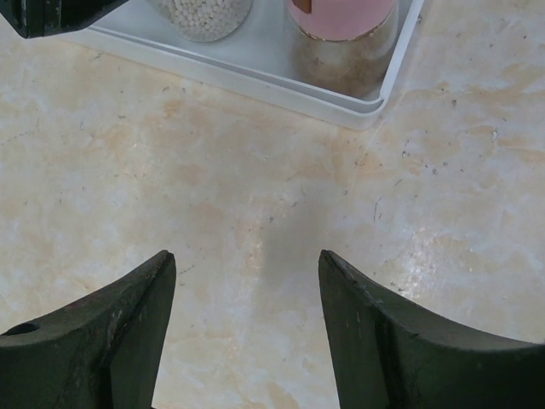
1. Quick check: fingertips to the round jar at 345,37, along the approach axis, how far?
It's 7.4 centimetres.
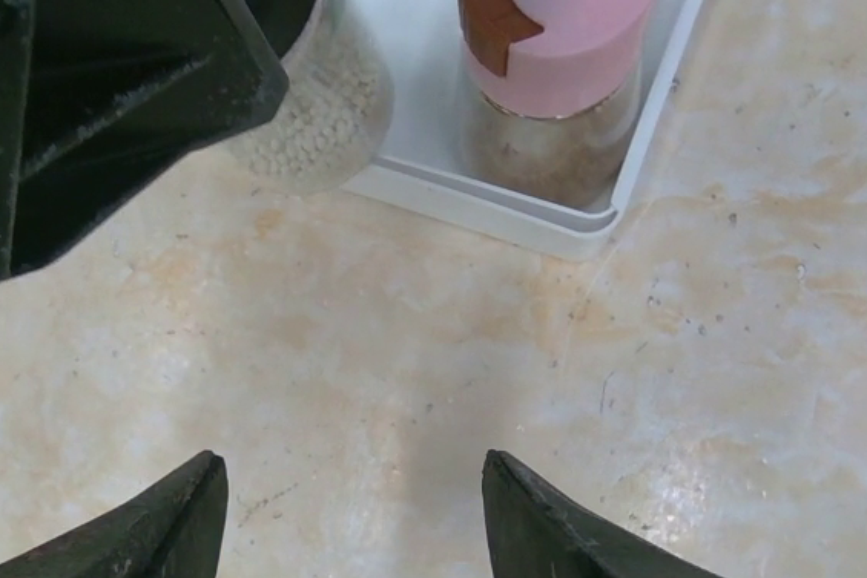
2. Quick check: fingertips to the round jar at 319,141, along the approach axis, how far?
It's 9.5 centimetres.
